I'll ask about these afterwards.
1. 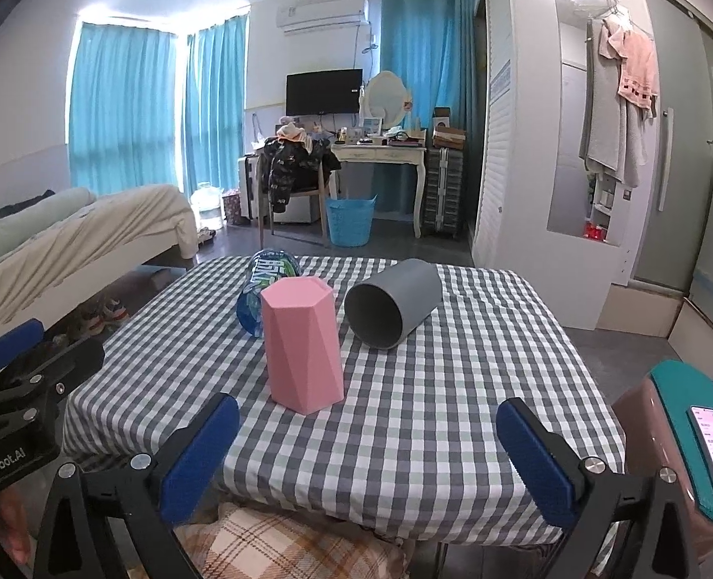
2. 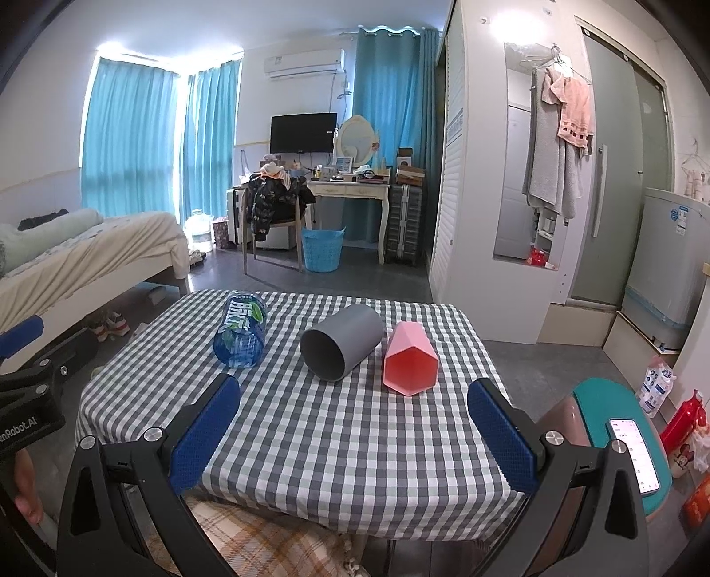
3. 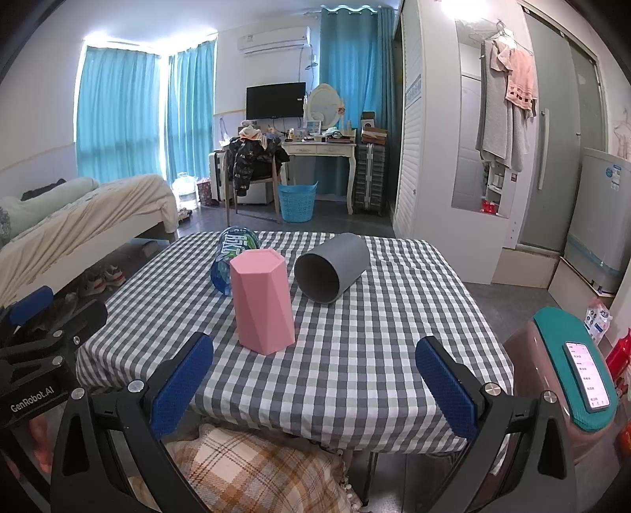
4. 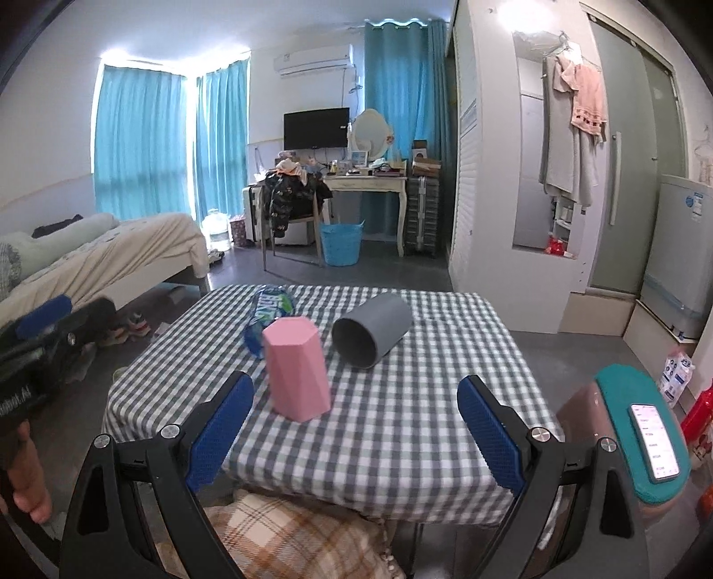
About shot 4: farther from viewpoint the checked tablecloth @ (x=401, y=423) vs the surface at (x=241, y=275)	The surface at (x=241, y=275).
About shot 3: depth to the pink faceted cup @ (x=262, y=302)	8 in.
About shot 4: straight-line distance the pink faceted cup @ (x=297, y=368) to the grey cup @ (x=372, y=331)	4 in.
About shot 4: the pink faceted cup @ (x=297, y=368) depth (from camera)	9 in.
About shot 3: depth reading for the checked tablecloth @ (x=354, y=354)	9 in.
